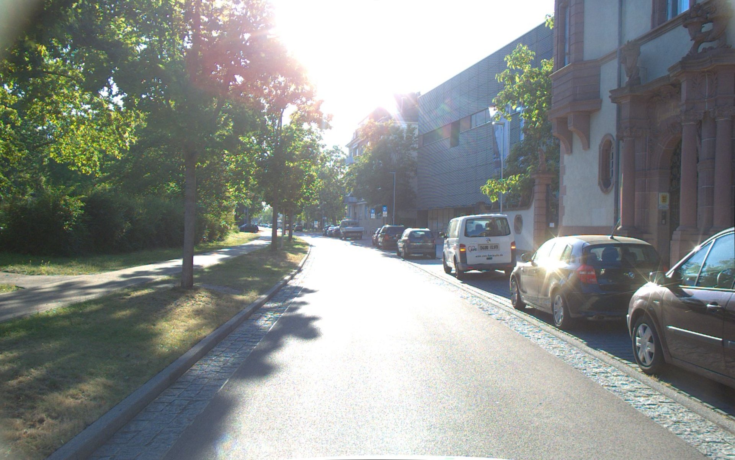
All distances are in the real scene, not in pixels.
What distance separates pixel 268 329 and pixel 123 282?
18.7 ft

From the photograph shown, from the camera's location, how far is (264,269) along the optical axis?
20.0 metres

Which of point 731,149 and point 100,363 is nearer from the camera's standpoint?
point 100,363

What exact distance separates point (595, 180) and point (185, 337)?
54.6 feet

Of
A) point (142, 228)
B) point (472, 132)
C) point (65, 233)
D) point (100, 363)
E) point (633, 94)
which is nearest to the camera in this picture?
point (100, 363)

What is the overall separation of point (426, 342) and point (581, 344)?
7.19ft

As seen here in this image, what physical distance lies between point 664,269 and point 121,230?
19292mm

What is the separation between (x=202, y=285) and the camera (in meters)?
13.4

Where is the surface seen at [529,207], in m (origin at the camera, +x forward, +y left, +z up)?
(31.63, -7.96, 0.91)

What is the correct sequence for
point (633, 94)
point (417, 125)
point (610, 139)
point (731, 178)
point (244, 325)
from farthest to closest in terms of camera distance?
point (417, 125)
point (610, 139)
point (633, 94)
point (731, 178)
point (244, 325)

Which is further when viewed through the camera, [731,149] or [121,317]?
[731,149]

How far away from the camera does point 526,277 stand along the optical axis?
38.4 ft

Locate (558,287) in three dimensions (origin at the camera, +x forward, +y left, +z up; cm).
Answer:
(1011, -302, -96)

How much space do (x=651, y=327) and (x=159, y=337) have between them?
5.84m

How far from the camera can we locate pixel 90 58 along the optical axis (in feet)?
32.9

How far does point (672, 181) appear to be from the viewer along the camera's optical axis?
1723 centimetres

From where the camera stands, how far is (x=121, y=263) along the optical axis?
61.7 feet

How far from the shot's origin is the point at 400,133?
69.6 m

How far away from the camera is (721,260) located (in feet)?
19.0

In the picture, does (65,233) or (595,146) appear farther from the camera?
(595,146)

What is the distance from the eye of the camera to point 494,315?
11064 millimetres

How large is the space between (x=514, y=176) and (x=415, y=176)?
4627cm

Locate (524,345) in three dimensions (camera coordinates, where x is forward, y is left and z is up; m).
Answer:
(8.17, -1.99, -1.50)
